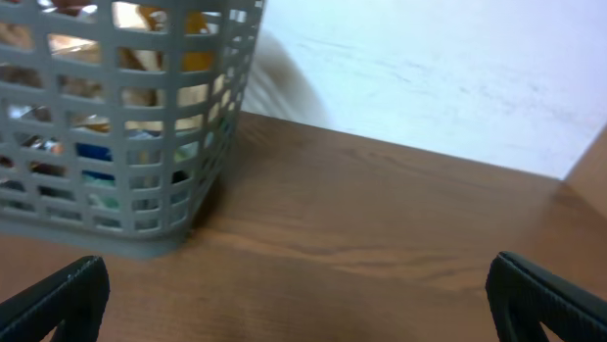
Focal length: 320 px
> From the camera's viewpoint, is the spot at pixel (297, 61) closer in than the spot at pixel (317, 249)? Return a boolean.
false
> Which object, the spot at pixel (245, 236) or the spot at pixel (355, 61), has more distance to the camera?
the spot at pixel (355, 61)
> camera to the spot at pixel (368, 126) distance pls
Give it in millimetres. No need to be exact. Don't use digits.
six hundred thirty millimetres
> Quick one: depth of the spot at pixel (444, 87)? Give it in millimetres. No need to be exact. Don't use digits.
five hundred eighty-eight millimetres
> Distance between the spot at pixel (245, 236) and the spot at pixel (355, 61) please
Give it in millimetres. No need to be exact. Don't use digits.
three hundred eighty-eight millimetres
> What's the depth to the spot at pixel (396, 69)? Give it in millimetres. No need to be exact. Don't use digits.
five hundred seventy-five millimetres
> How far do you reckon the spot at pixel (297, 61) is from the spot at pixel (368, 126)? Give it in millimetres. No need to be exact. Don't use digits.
one hundred eighty-eight millimetres
